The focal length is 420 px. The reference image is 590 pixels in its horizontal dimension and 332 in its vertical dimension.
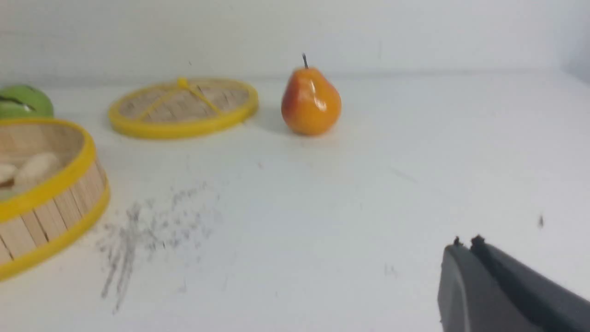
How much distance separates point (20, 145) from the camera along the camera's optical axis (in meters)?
0.481

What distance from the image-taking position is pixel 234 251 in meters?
0.359

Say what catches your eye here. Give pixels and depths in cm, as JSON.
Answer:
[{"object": "steamer", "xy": [50, 184], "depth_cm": 35.4}]

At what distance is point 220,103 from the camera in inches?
23.85

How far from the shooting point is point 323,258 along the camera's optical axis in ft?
1.124

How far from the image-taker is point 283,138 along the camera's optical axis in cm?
54.8

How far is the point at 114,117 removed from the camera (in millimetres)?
598

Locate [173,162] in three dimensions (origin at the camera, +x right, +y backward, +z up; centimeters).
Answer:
(-15.9, -50.9, 1.4)

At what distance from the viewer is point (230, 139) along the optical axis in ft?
1.815

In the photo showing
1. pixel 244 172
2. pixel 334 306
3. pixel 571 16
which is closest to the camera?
pixel 334 306

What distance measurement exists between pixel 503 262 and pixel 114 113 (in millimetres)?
614

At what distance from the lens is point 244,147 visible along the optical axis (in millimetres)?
531

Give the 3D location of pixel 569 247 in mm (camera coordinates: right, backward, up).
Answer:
(210, -332, -59)

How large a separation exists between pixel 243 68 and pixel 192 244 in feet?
1.519

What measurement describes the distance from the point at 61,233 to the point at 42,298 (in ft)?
0.206

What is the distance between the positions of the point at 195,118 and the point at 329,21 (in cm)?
30.1

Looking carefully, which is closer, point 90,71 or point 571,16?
point 571,16
